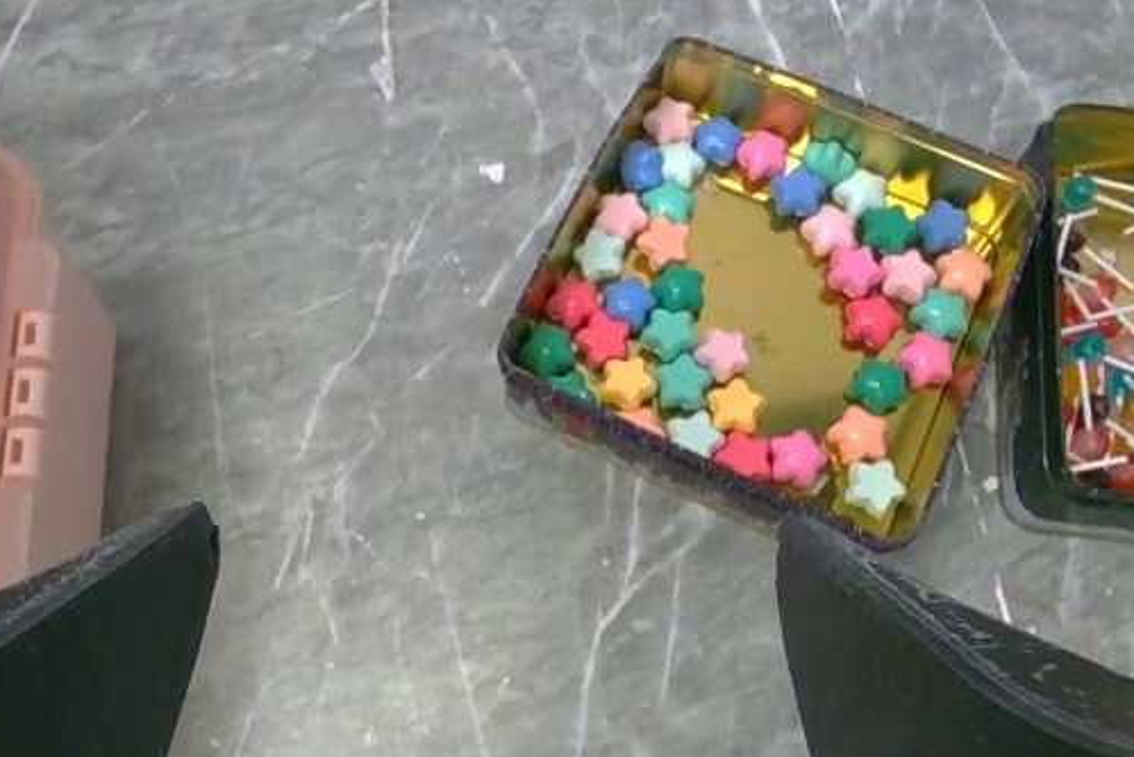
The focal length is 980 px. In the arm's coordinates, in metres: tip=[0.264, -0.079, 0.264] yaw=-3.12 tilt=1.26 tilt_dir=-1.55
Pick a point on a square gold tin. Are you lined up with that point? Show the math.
Square gold tin: at (755, 514)
Going straight down, the gripper lands at: (517, 701)
Offset right in the image ≈ 0.094 m
Offset up in the image ≈ 0.069 m
Image right, in the arm's axes = (cos(yaw), sin(yaw)) = (cos(-3.12), sin(-3.12)) = (-1.000, -0.022)
Image up, in the arm's axes = (-sin(yaw), cos(yaw)) = (0.022, -1.000)
Move = offset right × image right + offset up × image up = 0.094 × (-1.000, -0.022) + 0.069 × (0.022, -1.000) = (-0.092, -0.071) m
Goal = tip + move = (0.264, -0.079) + (-0.092, -0.071) = (0.172, -0.150) m
Distance to move = √((-0.092)² + (-0.071)²) = 0.116 m
Lined up (within 0.02 m)? 0.116 ≥ 0.02, so no
